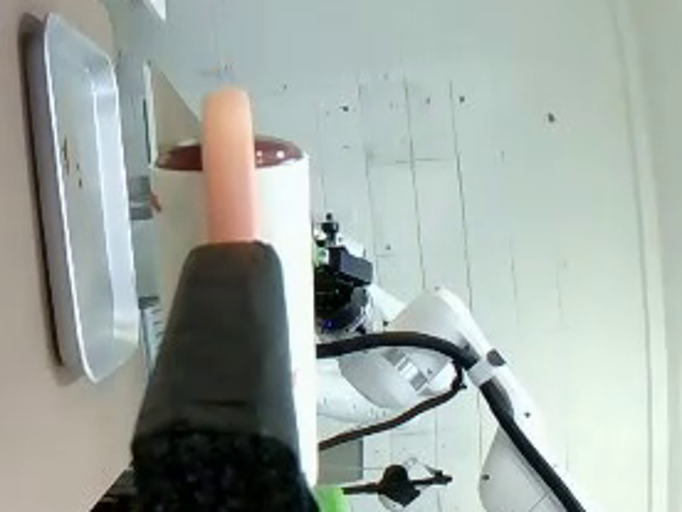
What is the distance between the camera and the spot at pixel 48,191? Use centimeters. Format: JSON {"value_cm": 78.8}
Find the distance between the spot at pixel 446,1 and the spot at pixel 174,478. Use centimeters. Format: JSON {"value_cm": 451.2}
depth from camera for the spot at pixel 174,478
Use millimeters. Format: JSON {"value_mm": 96}
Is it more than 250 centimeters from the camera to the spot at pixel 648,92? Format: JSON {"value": true}
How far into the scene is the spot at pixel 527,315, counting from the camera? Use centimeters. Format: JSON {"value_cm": 437.8}
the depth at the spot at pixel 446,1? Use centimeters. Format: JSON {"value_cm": 437.8}
